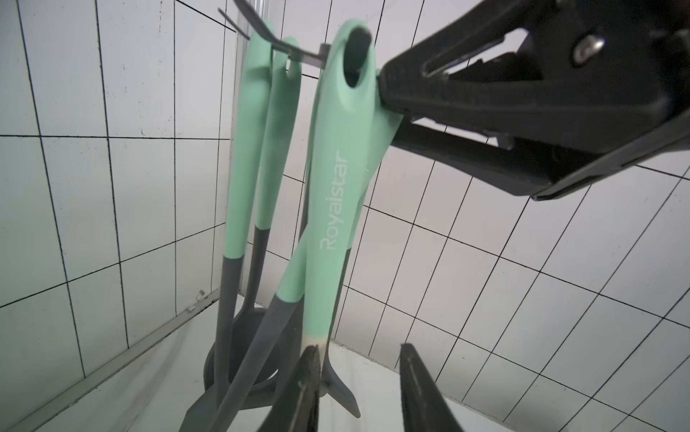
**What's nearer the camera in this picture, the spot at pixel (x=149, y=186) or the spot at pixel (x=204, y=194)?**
The spot at pixel (x=149, y=186) is closest.

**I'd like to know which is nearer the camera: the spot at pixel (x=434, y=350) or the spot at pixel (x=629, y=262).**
The spot at pixel (x=629, y=262) is nearer the lens.

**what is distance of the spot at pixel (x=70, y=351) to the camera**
12.6 inches.

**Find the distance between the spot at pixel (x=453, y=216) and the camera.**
The depth is 15.4 inches.

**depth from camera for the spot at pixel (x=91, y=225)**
The spot at pixel (x=91, y=225) sits about 11.8 inches away.

